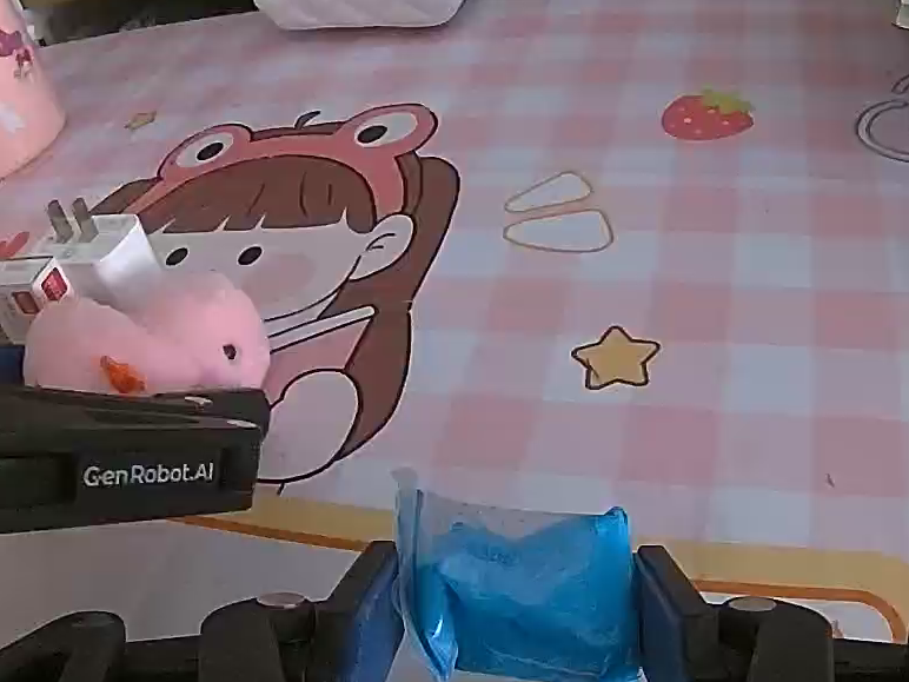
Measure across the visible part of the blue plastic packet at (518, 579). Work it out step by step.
Physical size ≈ 2.7 cm
Endpoints: (514, 680), (522, 510)
Size in pixels = √((522 - 514)² + (680 - 510)²) = 170 px
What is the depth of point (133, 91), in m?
0.472
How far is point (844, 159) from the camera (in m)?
0.308
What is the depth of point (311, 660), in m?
0.093
